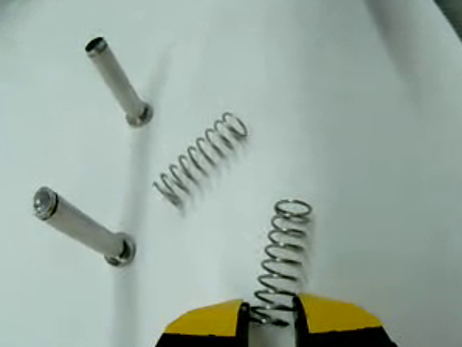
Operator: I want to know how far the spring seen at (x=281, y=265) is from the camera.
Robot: 13.3cm
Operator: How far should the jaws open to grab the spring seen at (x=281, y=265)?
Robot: 1.7cm
